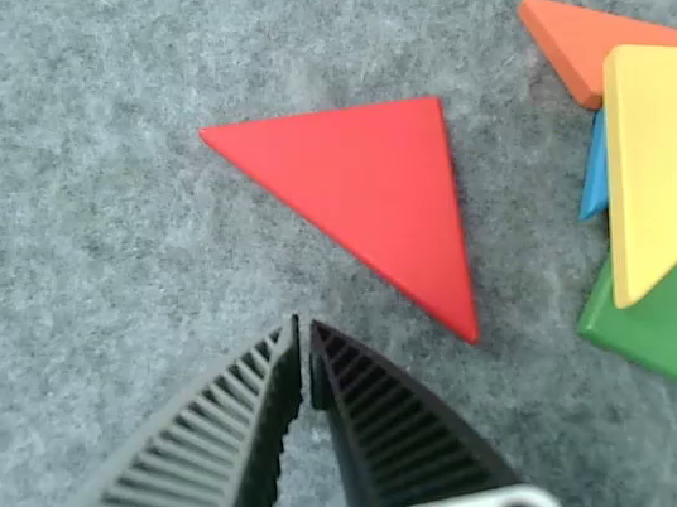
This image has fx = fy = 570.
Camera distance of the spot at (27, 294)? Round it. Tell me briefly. From the viewpoint of this photo, the spot at (27, 294) is 5 in away.
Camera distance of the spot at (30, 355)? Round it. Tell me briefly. From the viewpoint of this photo, the spot at (30, 355) is 5 in away.
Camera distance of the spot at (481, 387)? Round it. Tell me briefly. From the viewpoint of this photo, the spot at (481, 387) is 5 in away.
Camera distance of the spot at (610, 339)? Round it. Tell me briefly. From the viewpoint of this photo, the spot at (610, 339) is 5 in away.
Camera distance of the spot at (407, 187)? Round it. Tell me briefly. From the viewpoint of this photo, the spot at (407, 187) is 5 in away.
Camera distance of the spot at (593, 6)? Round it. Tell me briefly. From the viewpoint of this photo, the spot at (593, 6) is 6 in away.
